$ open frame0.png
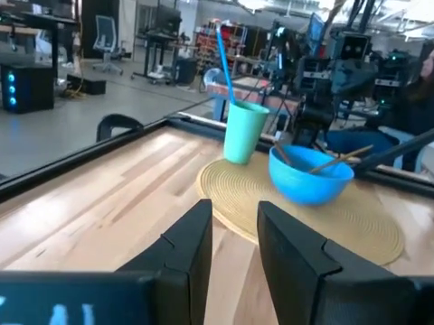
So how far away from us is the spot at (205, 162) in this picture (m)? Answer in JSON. {"value_m": 0.63}
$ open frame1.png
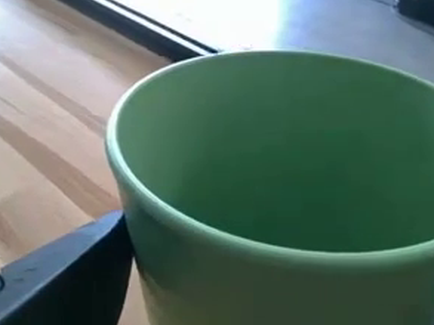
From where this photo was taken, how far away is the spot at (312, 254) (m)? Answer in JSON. {"value_m": 0.06}
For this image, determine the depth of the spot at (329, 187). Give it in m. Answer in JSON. {"value_m": 0.13}
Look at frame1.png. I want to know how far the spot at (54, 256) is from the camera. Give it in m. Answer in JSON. {"value_m": 0.08}
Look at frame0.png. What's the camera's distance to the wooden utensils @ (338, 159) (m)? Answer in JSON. {"value_m": 0.57}
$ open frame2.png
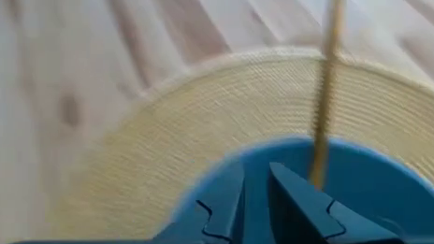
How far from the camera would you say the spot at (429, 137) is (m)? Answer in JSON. {"value_m": 0.22}
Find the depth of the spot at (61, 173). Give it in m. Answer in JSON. {"value_m": 0.24}
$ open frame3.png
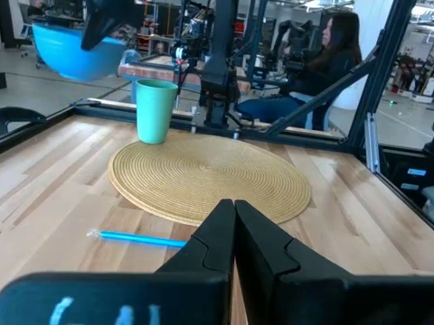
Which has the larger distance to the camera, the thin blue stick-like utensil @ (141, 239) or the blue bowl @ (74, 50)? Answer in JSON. {"value": "blue bowl"}
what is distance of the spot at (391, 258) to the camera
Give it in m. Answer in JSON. {"value_m": 0.39}
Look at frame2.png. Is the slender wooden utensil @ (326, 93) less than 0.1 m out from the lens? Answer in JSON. {"value": false}
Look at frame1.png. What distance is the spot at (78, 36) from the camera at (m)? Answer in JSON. {"value_m": 0.42}
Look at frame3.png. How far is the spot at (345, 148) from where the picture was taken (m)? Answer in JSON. {"value_m": 0.76}
